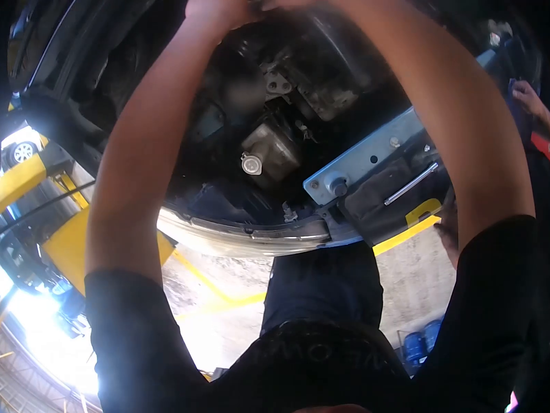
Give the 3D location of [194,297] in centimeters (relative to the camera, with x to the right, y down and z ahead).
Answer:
(-92.7, 105.9, 217.4)

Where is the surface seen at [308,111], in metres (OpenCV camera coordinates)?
(0.089, -0.243, 0.500)

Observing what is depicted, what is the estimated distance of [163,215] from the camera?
0.395 meters

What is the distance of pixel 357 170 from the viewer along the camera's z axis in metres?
0.389

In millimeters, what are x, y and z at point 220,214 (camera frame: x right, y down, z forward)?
(-111, 16, 424)

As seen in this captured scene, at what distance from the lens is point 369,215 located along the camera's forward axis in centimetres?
43.1

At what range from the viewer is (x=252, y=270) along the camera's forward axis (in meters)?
1.775

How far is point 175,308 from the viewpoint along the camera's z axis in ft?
8.008

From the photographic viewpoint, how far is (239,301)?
2070mm

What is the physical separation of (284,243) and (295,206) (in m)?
0.107

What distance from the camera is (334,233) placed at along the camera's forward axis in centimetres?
47.9

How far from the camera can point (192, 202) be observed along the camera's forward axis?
1.379 feet

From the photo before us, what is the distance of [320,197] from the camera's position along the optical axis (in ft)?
1.426
